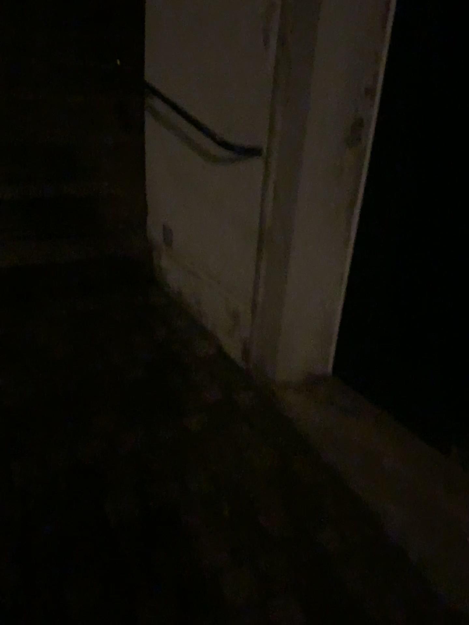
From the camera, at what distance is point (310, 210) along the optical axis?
1.48m

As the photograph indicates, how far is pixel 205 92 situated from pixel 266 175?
473mm

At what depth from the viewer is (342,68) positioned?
135 cm

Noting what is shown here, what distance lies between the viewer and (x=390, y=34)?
1.37 m

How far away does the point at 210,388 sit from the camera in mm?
1840

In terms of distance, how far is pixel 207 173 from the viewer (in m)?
1.90

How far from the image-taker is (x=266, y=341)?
5.65 feet

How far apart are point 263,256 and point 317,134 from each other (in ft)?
1.39

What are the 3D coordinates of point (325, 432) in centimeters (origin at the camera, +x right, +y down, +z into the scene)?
(27, 38, 158)

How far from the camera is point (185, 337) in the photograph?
2.09m

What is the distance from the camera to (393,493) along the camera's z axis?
136 cm

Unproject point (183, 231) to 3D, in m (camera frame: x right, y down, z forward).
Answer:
(-0.21, -0.30, 2.14)

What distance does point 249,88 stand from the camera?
5.23ft

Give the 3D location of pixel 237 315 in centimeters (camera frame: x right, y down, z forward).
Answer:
(1, 3, 187)
